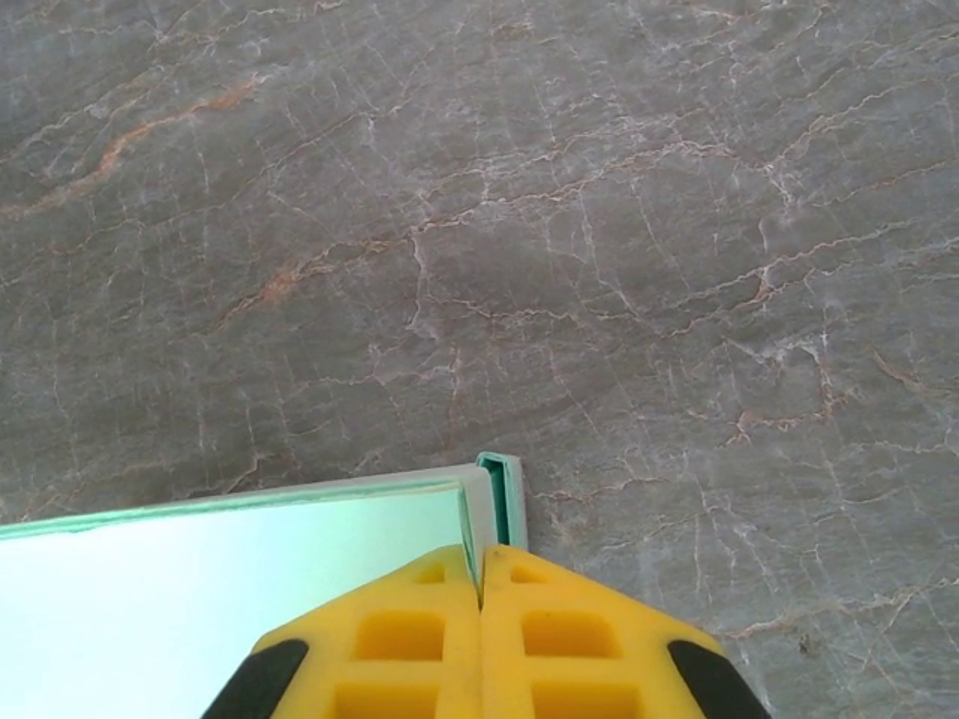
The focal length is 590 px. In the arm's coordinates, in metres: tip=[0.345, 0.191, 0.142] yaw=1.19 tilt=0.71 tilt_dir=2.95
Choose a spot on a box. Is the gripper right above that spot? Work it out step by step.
Box: at (225, 586)
Going straight down, the gripper lands at: (542, 532)
Error right in the picture ≈ -0.050 m
Error up in the picture ≈ -0.004 m
Picture right, in the arm's axes = (cos(yaw), sin(yaw)) = (cos(1.19), sin(1.19)) = (0.372, 0.928)
Picture up, in the arm's axes = (-sin(yaw), cos(yaw)) = (-0.928, 0.372)
Move = error right × picture right + error up × picture up = -0.050 × (0.372, 0.928) + (-0.004) × (-0.928, 0.372) = (-0.015, -0.048) m
Target = tip + move = (0.345, 0.191) + (-0.015, -0.048) = (0.330, 0.143) m
Distance to move = √((-0.015)² + (-0.048)²) = 0.050 m
Lined up (within 0.02 m)? 0.050 ≥ 0.02, so no
